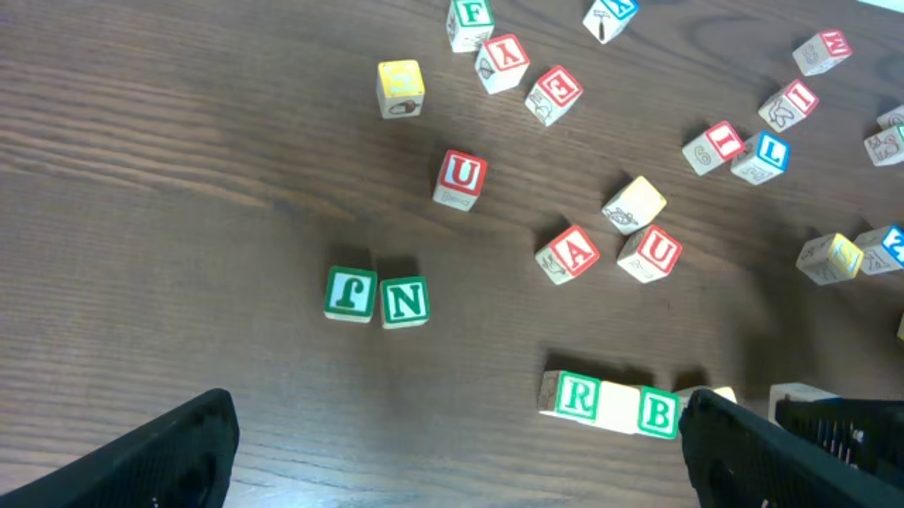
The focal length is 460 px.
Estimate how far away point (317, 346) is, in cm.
30.8
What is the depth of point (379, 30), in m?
0.383
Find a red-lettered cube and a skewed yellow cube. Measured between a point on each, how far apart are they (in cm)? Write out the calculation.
Red-lettered cube: at (569, 254), depth ≈ 33.0 cm
Skewed yellow cube: at (400, 82), depth ≈ 33.9 cm
Offset across the image ≈ 17.7 cm
Depth offset = 33.9 - 33.0 = 0.9 cm
Distance = √(offset across the image² + depth offset²) = √(17.7² + 0.9²) = 17.7 cm
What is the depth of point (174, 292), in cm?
29.9
